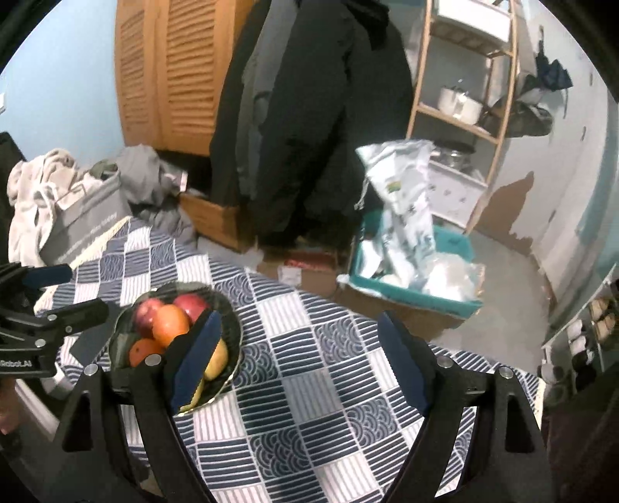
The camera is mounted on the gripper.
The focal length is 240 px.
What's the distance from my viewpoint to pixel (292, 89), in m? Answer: Depth: 0.428 m.
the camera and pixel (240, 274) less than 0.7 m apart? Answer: Yes
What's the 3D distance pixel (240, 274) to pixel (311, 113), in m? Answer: I'd say 0.370 m.
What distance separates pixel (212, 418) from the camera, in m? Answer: Maybe 0.253 m.
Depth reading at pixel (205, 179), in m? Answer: Estimated at 0.983 m.
